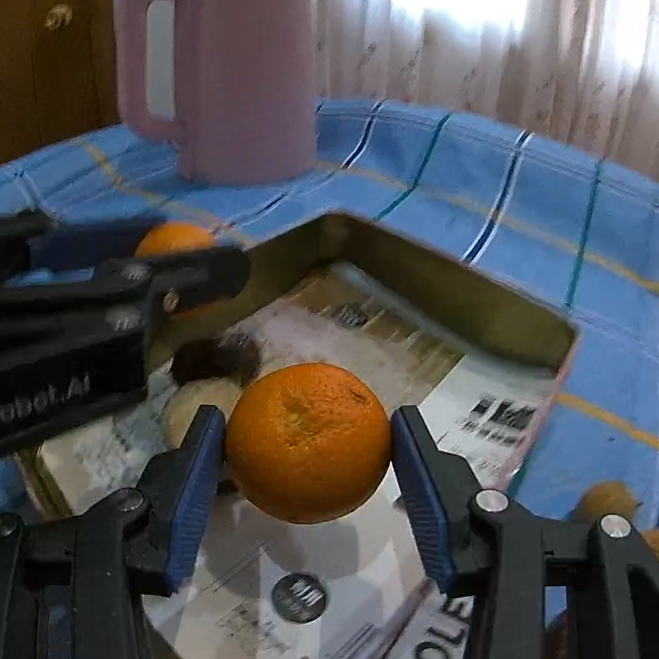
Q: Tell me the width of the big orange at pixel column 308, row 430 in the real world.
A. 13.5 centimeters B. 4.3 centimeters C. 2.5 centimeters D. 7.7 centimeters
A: B. 4.3 centimeters
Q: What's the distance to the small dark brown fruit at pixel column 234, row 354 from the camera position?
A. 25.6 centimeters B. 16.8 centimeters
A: B. 16.8 centimeters
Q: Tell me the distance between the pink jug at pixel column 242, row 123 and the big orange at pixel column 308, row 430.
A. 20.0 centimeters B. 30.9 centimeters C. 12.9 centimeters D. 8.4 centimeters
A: B. 30.9 centimeters
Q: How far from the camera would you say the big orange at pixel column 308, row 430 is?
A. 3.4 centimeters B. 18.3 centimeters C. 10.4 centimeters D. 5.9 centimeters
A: C. 10.4 centimeters
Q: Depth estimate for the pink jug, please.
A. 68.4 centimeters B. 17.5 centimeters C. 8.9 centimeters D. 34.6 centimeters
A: D. 34.6 centimeters
